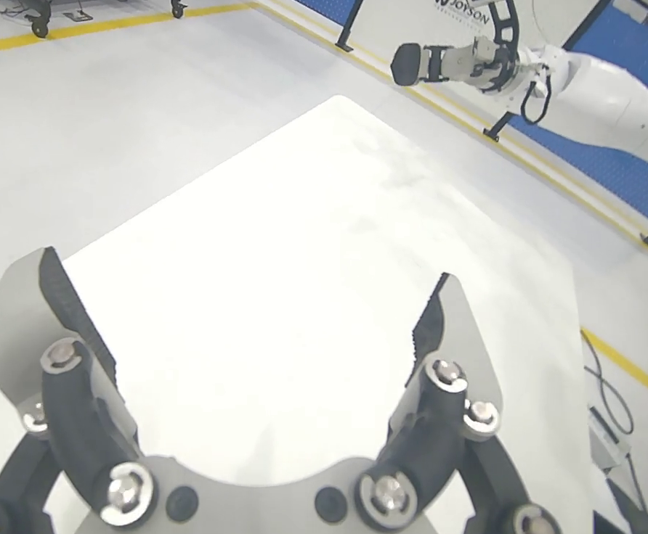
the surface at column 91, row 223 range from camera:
0.977 m.
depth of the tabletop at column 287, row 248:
0.416 m.
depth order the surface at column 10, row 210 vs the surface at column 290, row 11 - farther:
The surface at column 290, row 11.
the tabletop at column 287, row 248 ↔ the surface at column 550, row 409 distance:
0.390 m.
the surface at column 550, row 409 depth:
0.479 m.
